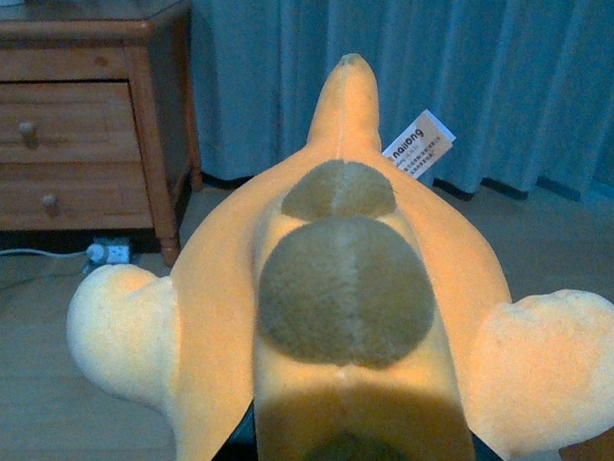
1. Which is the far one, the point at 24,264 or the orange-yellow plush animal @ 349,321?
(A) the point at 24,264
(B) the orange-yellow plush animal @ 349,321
A
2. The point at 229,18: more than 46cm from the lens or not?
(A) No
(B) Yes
B
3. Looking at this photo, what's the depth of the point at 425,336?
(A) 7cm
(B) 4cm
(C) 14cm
A
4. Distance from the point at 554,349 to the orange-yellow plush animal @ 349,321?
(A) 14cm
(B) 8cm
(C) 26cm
B
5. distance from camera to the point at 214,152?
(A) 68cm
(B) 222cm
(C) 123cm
C
